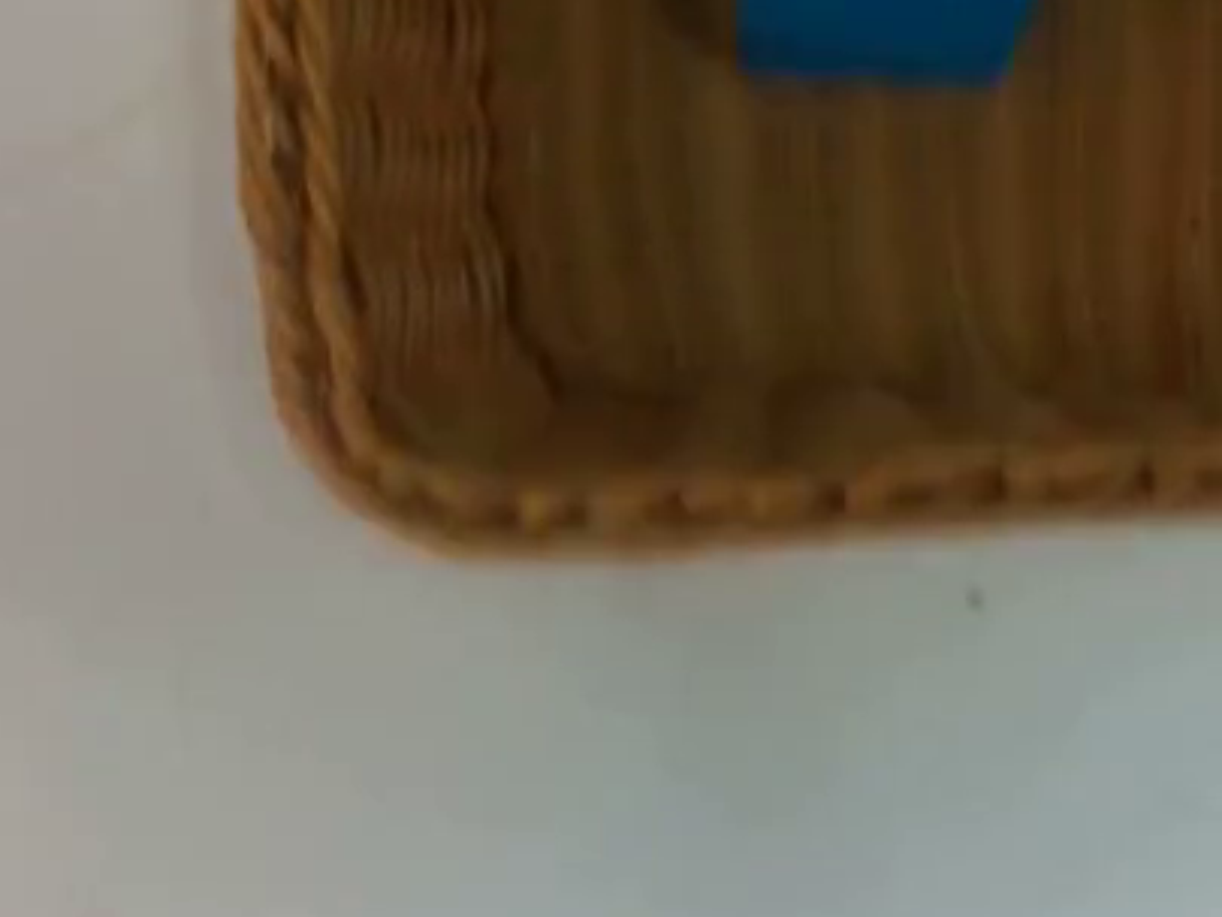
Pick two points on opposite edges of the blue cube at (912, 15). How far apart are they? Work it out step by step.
True size ~ 5.0 cm
Endpoints: (737, 15), (1033, 15)
Size in pixels = 1033 - 737 = 296 px
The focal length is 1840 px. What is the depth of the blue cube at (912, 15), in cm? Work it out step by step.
Distance from the camera = focal length * true size / size in pixels = 1840 * 5.0 / 296 = 31.1 cm
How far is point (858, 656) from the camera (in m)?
0.364
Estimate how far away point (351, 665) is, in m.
0.361
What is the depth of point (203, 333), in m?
0.365
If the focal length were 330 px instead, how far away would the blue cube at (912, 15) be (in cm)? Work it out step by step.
Distance from the camera = focal length * true size / size in pixels = 330 * 5.0 / 296 = 5.6 cm
